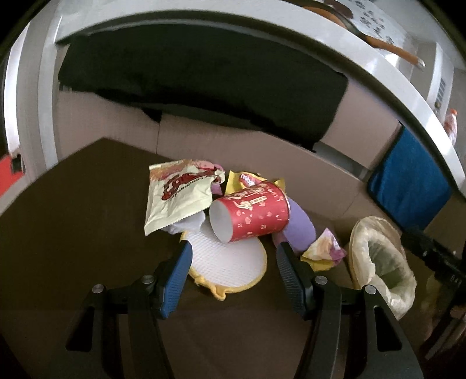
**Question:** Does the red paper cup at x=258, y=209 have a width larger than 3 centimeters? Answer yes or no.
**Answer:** Yes.

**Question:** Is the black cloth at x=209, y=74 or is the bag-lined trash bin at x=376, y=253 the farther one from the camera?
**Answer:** bag-lined trash bin

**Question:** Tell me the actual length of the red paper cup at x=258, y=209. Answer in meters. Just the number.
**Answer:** 0.097

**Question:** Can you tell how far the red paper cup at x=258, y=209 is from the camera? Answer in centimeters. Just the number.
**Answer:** 19.6

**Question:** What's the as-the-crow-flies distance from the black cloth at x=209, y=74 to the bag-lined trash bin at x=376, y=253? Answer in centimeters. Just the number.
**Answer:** 54.7

